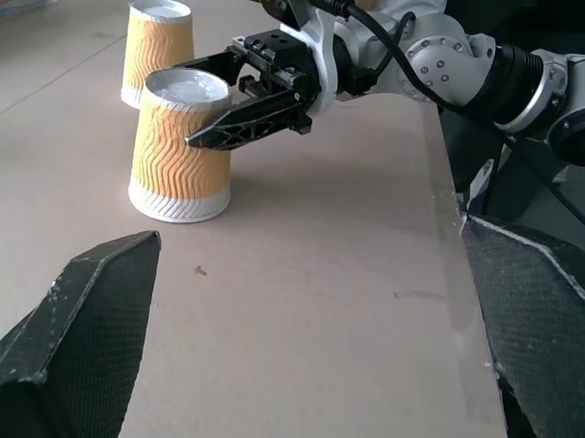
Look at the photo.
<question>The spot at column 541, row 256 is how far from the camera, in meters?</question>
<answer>around 0.076 meters</answer>
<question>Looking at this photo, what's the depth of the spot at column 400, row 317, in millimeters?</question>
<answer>around 274 millimeters</answer>
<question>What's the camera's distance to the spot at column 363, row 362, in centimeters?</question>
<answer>around 24.3 centimeters</answer>
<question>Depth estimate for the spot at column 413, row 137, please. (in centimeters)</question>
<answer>around 46.6 centimeters</answer>
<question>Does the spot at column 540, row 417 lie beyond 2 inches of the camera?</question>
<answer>yes</answer>
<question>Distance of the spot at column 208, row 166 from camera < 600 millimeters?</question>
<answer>yes</answer>
